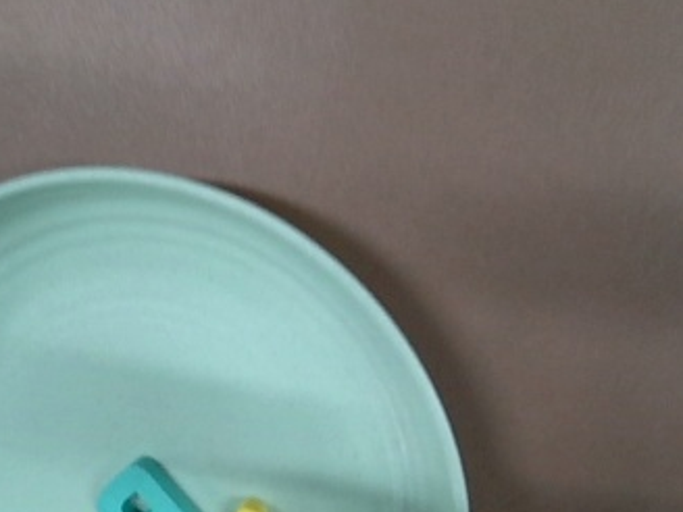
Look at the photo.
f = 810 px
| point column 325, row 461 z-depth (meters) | 0.23 |
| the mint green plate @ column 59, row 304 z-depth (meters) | 0.24 |
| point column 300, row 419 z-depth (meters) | 0.23 |
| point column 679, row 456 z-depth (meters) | 0.23 |
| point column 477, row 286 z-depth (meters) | 0.23 |
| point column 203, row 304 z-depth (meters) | 0.23 |
